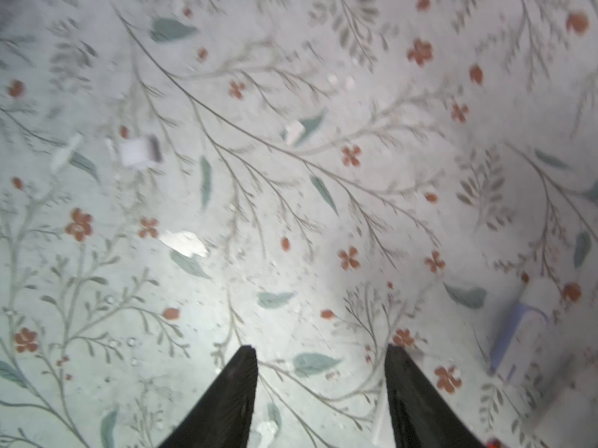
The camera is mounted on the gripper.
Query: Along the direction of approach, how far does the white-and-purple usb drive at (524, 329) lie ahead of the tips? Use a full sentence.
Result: The forward distance from the fingertips along the tool axis to the white-and-purple usb drive at (524, 329) is 1.7 inches.
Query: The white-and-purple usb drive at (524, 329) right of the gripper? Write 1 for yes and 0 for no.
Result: 1
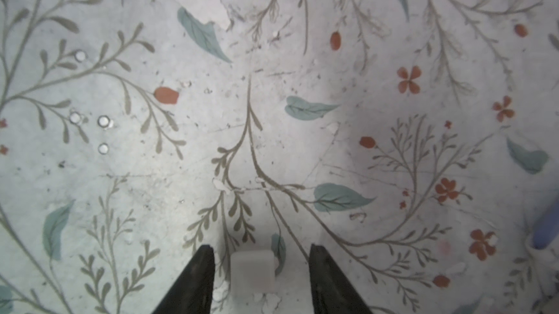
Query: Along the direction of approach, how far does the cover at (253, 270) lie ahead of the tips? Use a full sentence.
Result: The forward distance from the fingertips along the tool axis to the cover is 0.3 inches.
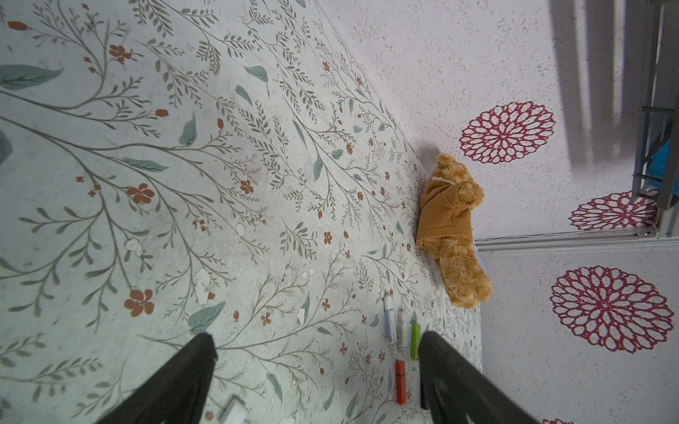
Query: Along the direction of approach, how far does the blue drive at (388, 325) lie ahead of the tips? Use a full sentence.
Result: The forward distance from the fingertips along the tool axis to the blue drive at (388, 325) is 8.0 inches.
